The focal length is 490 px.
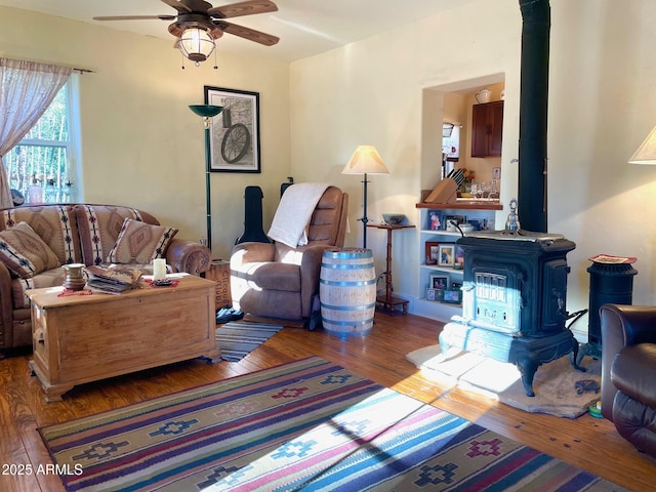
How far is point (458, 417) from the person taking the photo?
224cm

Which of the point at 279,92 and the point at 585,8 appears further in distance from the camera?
the point at 279,92

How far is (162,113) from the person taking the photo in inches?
177

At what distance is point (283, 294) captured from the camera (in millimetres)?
3707

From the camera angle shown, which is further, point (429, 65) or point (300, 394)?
point (429, 65)

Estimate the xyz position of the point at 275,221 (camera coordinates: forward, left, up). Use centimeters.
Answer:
(441, 48, 22)

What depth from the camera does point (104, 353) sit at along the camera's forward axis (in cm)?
259

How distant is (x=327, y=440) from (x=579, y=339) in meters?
1.97

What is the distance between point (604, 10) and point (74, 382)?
3.64m

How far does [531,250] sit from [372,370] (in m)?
1.11

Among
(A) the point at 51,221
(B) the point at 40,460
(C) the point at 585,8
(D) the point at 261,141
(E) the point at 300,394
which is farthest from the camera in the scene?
(D) the point at 261,141

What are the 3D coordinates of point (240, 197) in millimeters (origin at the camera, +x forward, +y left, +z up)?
(5062, 911, 506)

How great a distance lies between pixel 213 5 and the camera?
12.0ft

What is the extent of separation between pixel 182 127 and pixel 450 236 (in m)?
2.67

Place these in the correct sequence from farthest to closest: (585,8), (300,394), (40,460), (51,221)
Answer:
(51,221) > (585,8) > (300,394) > (40,460)

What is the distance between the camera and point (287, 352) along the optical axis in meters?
3.17

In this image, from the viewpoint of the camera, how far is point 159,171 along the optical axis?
14.7 ft

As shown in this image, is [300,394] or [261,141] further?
[261,141]

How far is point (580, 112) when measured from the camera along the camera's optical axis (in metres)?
3.04

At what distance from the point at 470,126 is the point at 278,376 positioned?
4380 mm

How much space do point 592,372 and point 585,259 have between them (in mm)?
756

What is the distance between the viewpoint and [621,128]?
288cm

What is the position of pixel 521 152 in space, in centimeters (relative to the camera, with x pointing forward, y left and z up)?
(276, -109, 53)
